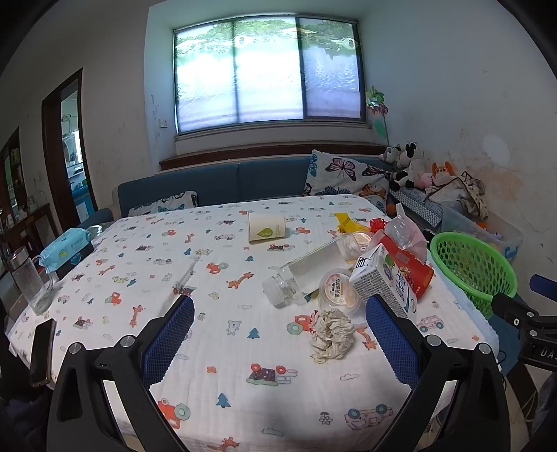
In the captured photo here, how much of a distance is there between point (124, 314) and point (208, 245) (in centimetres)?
25.8

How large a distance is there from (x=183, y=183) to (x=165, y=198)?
0.182 metres

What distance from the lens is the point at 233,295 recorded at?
0.335m

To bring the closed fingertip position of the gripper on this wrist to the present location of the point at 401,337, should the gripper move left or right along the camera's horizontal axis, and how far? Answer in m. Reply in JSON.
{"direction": "right", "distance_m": 0.051}

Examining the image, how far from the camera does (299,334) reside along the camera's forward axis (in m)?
0.262

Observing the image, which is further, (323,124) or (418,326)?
(323,124)

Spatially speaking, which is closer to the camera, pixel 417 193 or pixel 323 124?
pixel 417 193

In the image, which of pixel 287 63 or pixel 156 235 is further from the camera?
pixel 287 63

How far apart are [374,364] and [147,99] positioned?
2.025 m

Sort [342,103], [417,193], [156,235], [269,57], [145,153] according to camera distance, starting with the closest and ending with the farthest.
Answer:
[156,235]
[417,193]
[145,153]
[269,57]
[342,103]

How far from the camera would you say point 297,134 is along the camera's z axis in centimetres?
196.6

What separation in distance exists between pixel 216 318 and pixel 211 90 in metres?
2.284

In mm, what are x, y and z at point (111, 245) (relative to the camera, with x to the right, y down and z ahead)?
(-515, 26, 521)

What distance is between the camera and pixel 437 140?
1.028 meters

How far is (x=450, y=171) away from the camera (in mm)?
963

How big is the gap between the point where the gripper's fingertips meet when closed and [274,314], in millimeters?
184

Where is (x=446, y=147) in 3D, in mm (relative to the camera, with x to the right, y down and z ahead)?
(1076, -568, 963)

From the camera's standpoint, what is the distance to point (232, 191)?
4.747ft

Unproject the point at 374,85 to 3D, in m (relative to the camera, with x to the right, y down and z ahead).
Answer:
(0.973, -1.529, 1.598)

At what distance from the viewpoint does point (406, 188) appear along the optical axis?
1.250 meters

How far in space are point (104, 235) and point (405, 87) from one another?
6.945 feet

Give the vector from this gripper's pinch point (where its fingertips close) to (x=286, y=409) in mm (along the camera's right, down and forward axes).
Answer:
(10, 145, 39)

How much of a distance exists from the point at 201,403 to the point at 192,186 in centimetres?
146.5

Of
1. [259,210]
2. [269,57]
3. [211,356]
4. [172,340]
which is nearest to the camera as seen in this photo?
[172,340]

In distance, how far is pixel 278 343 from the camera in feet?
0.821

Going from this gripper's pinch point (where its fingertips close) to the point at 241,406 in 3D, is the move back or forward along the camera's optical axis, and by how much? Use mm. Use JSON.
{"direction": "forward", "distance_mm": 42}

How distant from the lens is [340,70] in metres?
1.709
